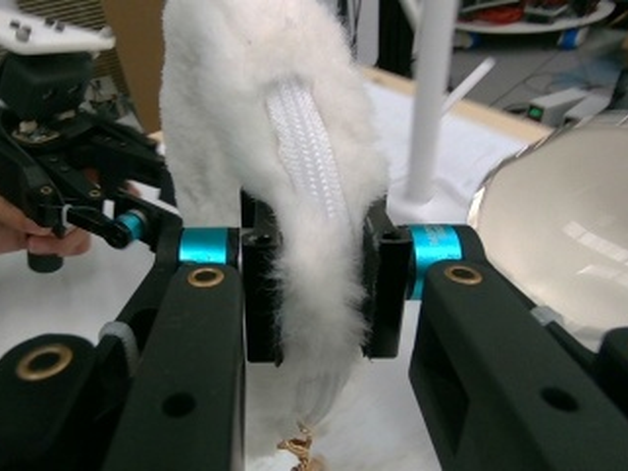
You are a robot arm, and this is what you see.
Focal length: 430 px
What's the depth of the spot at (328, 338) in this frame in centimetres? A rough figure will do. Just the number.

10

What's the depth of the white fluffy pouch at (273, 148) in this frame in centimetres? A rough figure will do. Just the number.

10

Camera-wise, the spot at (297, 126) or the spot at (134, 203), which is closer?

spot at (297, 126)

Calculate the distance from the spot at (536, 389) to the white fluffy pouch at (273, 148). Report lengths in centimetres. A rough figure will do. Just the number.

7

Which is at a greater distance from the camera, the spot at (10, 291) or the spot at (248, 48)?

spot at (10, 291)

